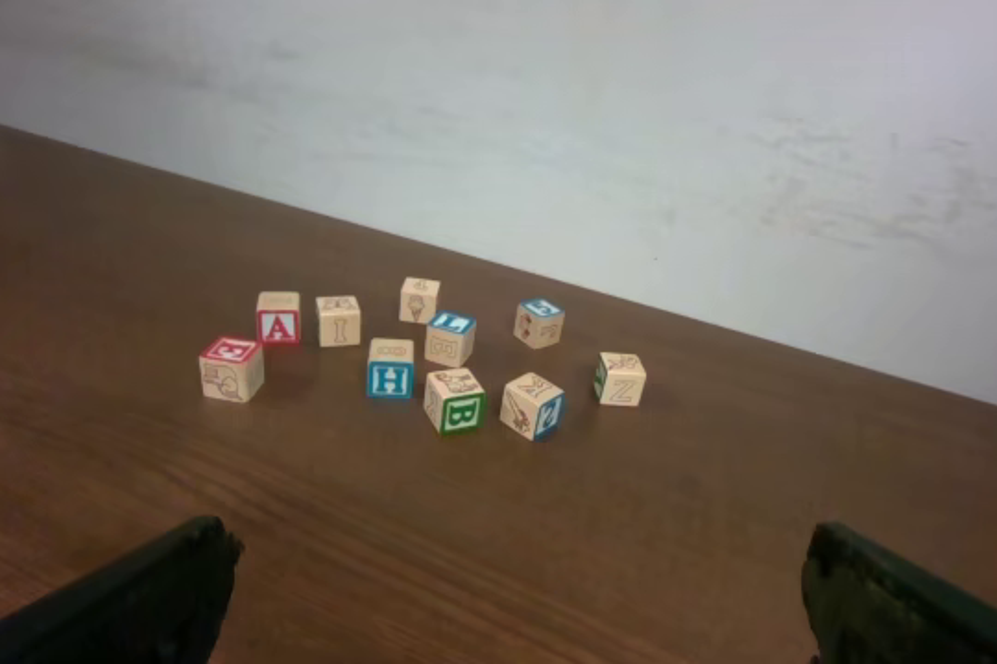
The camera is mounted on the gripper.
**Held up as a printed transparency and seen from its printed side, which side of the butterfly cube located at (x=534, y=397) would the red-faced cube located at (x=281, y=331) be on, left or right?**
Left.

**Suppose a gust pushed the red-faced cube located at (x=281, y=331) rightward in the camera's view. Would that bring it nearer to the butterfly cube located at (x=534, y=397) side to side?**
Yes.

